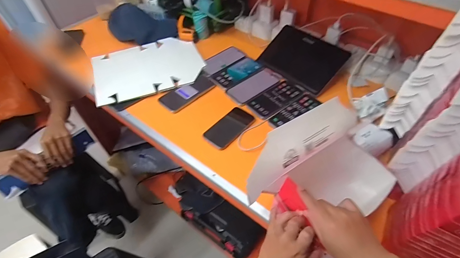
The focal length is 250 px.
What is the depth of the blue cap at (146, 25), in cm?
89.2
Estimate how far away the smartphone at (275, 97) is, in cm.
72.9
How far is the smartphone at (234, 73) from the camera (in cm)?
80.2
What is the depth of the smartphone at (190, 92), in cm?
74.3
